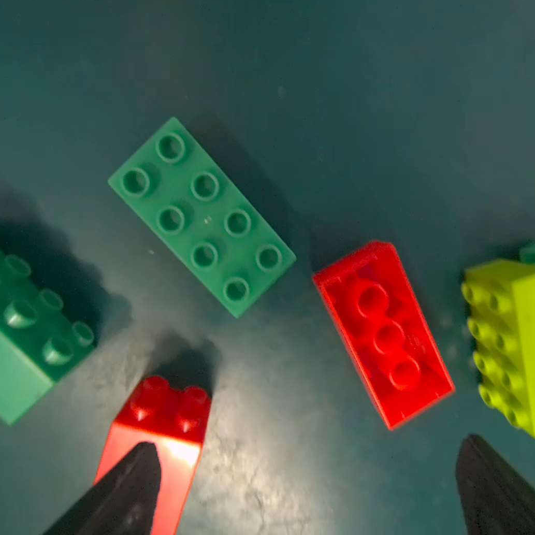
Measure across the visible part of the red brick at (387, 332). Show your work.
Real span ~ 3.1 cm
Edge pixels: (349, 352), (423, 315)
Span in the image = sqrt((423 - 349)**2 + (352 - 315)**2) = 83 px
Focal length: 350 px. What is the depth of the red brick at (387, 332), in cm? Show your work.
Distance = focal length * real span / span in the image = 350 * 3.1 / 83 = 13.1 cm
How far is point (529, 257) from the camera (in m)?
0.15
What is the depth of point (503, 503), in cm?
7.0
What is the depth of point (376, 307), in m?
0.14
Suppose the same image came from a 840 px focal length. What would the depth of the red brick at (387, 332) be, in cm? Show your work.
Distance = focal length * real span / span in the image = 840 * 3.1 / 83 = 31.4 cm
